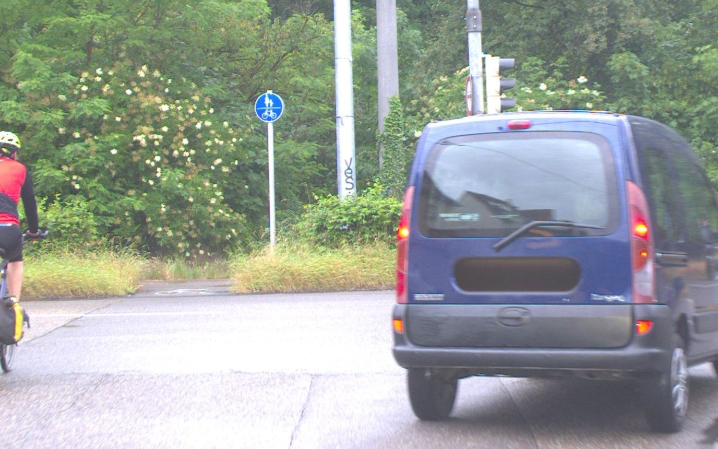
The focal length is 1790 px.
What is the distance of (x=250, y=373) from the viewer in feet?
43.8

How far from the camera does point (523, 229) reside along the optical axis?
9.81 m

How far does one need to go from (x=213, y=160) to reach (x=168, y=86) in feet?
4.86

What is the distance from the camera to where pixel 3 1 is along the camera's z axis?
95.9 ft

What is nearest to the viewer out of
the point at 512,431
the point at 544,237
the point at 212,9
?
the point at 544,237

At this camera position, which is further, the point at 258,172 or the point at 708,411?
the point at 258,172

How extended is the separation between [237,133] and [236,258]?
89.2 inches

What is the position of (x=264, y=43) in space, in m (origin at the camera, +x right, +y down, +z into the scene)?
(-1.80, -3.41, 33.89)

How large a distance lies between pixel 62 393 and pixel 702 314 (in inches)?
177

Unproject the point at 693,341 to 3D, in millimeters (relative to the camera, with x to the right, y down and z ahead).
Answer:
(1926, 668, 10299)

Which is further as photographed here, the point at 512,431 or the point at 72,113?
the point at 72,113

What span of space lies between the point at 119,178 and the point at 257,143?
321 cm

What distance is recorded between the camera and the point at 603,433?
1016 centimetres

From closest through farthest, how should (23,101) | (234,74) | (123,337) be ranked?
(123,337) → (23,101) → (234,74)

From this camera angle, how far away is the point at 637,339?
9.58 metres

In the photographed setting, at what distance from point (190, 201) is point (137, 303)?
32.4 feet

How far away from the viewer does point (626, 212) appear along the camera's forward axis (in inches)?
382

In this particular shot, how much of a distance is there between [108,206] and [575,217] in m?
20.9

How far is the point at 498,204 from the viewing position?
9.95 metres

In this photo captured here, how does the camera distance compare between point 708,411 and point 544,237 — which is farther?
point 708,411

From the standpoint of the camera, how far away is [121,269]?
2455cm

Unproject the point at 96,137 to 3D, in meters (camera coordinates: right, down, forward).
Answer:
(-4.47, -1.47, 30.41)

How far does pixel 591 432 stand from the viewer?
10134 millimetres
